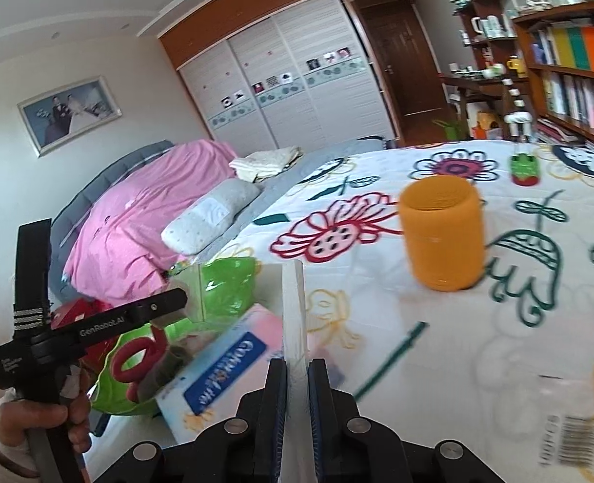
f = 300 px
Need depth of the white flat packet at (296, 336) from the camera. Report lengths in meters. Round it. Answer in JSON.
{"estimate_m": 0.13}
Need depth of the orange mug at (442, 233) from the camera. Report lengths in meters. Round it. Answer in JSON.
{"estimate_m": 0.20}
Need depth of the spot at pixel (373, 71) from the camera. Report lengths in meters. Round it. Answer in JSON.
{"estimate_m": 2.97}
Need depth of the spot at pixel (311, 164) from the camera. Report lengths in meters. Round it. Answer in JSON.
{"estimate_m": 2.15}
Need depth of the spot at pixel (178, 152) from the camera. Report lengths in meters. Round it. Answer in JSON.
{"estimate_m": 2.32}
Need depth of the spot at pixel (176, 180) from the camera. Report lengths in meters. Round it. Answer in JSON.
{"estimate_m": 1.90}
